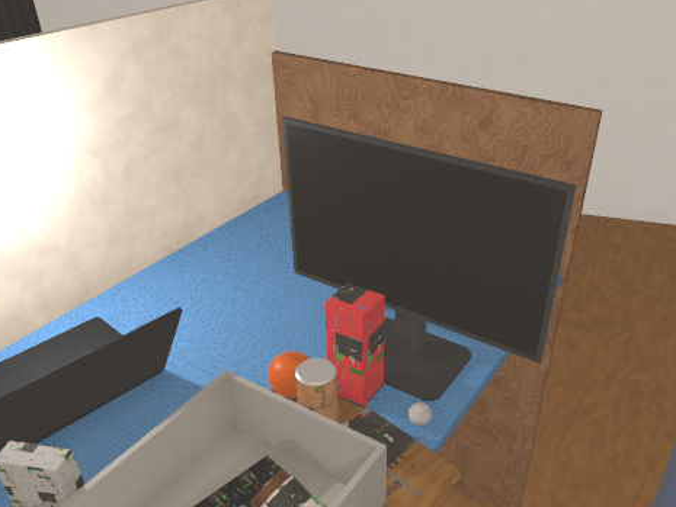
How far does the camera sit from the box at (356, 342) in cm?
104.3 cm
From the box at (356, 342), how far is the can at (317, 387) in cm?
10.1 cm
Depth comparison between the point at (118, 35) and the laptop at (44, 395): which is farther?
the point at (118, 35)
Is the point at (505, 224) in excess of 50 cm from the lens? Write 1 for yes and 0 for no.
1
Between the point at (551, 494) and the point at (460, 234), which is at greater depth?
the point at (551, 494)
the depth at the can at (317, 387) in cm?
99.5 cm
